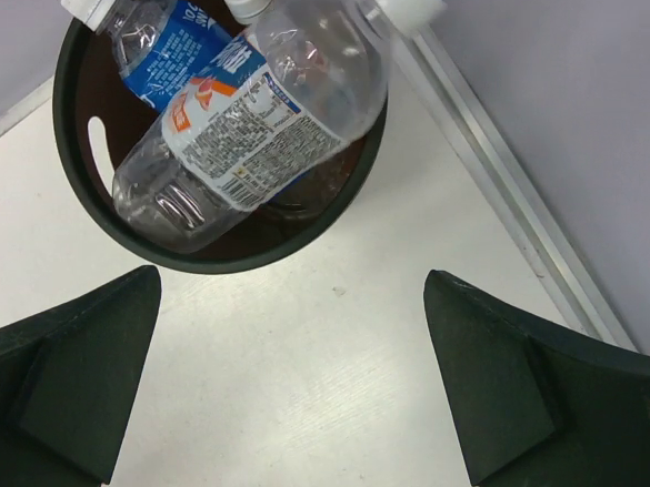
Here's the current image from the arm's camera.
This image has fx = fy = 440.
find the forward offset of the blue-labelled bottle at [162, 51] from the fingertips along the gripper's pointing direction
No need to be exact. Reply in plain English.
I'd say 0.14 m.
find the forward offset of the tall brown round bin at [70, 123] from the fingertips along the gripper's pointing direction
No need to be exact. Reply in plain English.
I'd say 0.13 m.
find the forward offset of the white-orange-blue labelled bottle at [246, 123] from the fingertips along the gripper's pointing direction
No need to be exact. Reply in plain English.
I'd say 0.08 m.
